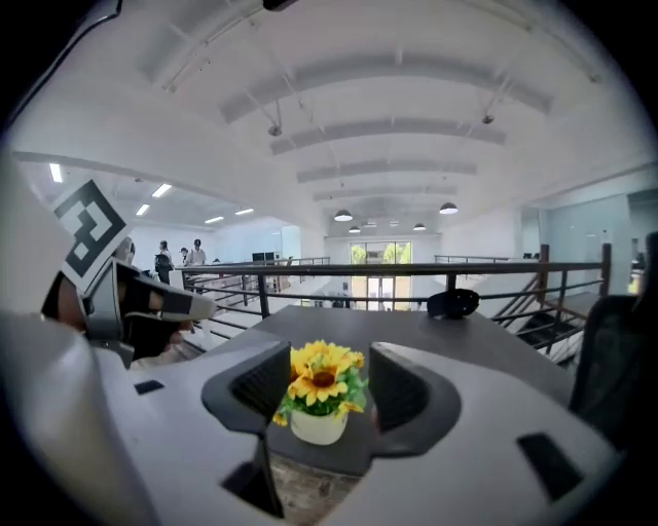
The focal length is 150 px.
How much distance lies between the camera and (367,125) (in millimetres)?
2495

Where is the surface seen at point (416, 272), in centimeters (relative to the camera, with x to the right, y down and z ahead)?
(54.1, 4.3, 90.1)

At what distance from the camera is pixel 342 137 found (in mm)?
2723

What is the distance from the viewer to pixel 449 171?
131.35 inches

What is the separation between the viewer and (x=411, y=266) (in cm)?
91.1

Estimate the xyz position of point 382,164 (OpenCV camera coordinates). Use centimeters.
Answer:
(145.3, -280.2, 374.3)

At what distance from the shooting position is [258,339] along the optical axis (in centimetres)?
58.6

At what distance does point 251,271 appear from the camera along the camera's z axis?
1.187m

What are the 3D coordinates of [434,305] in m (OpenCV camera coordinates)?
(0.570, 0.219, 0.748)

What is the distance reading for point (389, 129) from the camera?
8.068ft

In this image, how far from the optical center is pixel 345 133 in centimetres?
265.9

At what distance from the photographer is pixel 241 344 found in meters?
0.532
